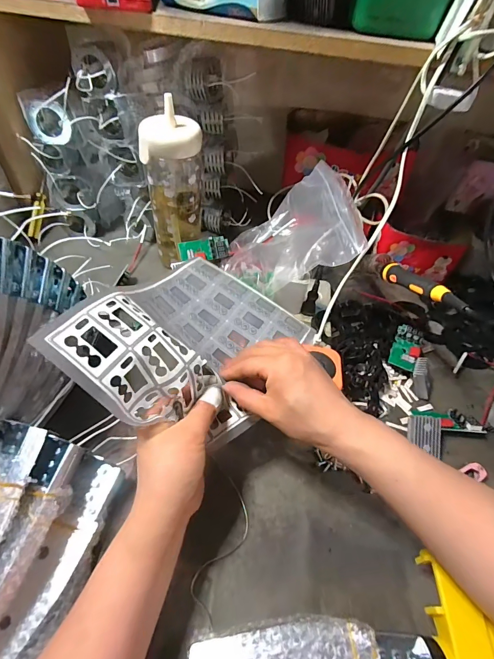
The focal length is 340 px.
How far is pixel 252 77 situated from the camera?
1.959ft

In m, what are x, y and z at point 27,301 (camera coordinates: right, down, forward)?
(-0.197, -0.025, 0.303)

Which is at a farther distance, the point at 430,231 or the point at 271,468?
the point at 430,231

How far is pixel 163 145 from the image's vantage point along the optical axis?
0.419m

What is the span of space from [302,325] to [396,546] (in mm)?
244

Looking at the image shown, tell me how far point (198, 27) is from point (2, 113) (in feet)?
1.072

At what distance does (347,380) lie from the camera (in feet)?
1.412

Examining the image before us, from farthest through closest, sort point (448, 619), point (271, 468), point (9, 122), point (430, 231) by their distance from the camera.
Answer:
point (430, 231), point (9, 122), point (271, 468), point (448, 619)

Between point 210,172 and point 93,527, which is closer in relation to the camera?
point 93,527

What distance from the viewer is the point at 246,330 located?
1.273 ft

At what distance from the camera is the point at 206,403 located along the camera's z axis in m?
0.291

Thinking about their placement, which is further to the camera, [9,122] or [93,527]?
[9,122]

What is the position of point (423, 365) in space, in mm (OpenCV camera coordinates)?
(219, 45, 423)

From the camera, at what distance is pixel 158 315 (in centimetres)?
33.6

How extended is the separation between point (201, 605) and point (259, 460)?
0.134 m

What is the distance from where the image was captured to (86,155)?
0.537 m

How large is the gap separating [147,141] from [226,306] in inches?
8.96

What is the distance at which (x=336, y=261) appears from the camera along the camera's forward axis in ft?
1.274

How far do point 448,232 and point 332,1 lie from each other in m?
0.386

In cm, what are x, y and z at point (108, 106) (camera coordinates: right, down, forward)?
(-18.8, -30.2, 46.0)

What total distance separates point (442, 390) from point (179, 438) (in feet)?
1.188

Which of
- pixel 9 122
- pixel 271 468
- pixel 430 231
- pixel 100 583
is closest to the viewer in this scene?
pixel 100 583

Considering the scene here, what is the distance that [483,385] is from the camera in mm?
469
